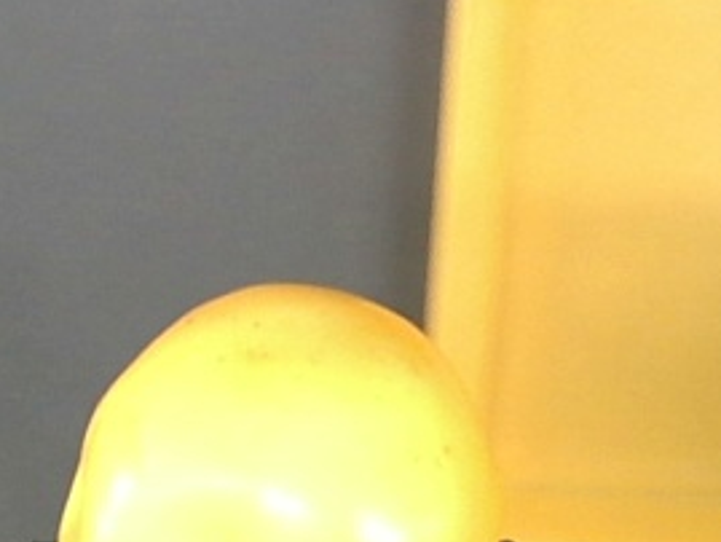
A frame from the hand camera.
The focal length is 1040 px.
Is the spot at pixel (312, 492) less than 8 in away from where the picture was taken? Yes.
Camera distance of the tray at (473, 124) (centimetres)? 37.8
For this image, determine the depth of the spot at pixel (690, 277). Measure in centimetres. 41.4
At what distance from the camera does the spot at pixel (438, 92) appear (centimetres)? 40.4
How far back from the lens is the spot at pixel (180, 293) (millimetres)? 434
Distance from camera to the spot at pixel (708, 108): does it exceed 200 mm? Yes.
